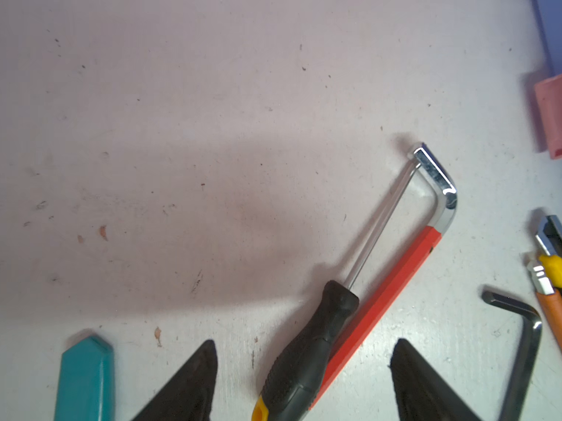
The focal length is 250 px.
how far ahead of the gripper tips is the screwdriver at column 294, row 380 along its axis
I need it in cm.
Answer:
2 cm
